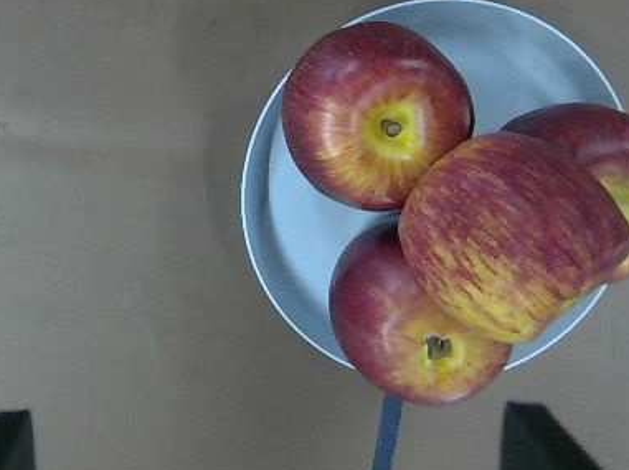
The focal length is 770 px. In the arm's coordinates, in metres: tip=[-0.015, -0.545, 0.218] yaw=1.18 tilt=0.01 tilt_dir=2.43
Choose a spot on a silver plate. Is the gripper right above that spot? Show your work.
Silver plate: pixel (517, 61)
Where the gripper would land: (233, 228)
Error right in the picture ≈ 0.133 m
Error up in the picture ≈ 0.077 m
Picture right, in the arm's axes = (cos(yaw), sin(yaw)) = (cos(1.18), sin(1.18)) = (0.381, 0.925)
Picture up, in the arm's axes = (-sin(yaw), cos(yaw)) = (-0.925, 0.381)
Move = error right × picture right + error up × picture up = 0.133 × (0.381, 0.925) + 0.077 × (-0.925, 0.381) = (-0.021, 0.152) m
New position = tip + move = (-0.015, -0.545) + (-0.021, 0.152) = (-0.036, -0.393) m
Distance to move = √((-0.021)² + 0.152²) = 0.153 m
Lined up (within 0.02 m)? 0.153 ≥ 0.02, so no
